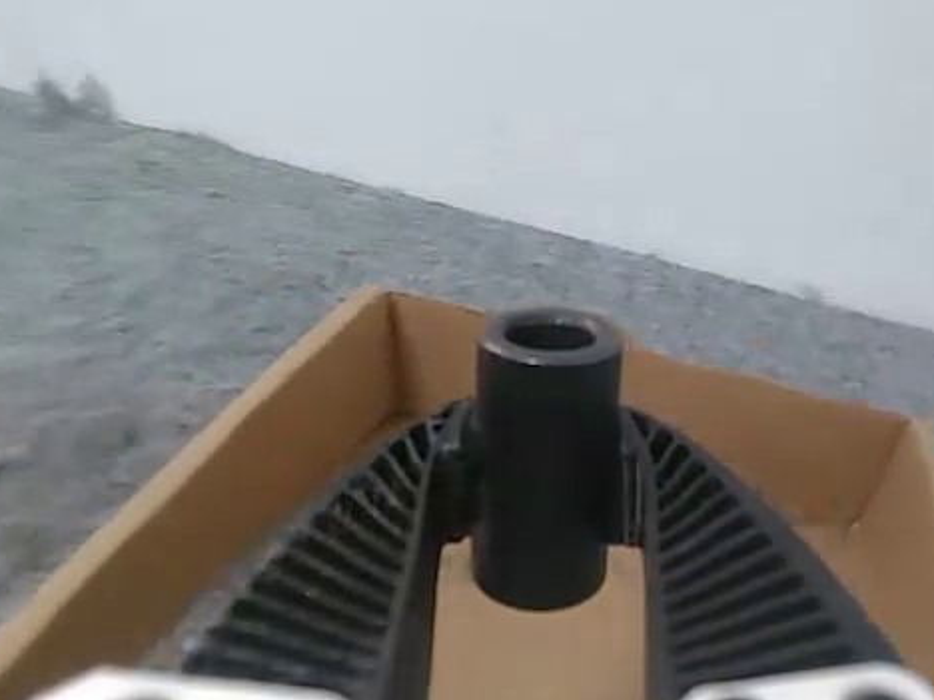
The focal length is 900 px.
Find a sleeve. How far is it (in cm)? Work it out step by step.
Pixel: (545, 399)
Edge pixels: (480, 459), (622, 457)
Size in pixels = √((622 - 480)² + (459 - 457)²) = 142 px
True size ≈ 1.9 cm
Distance = focal length × true size / size in pixels = 900 × 1.9 / 142 = 12.0 cm
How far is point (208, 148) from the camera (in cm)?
46.2
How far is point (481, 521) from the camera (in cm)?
12.0
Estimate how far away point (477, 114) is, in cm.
41.7
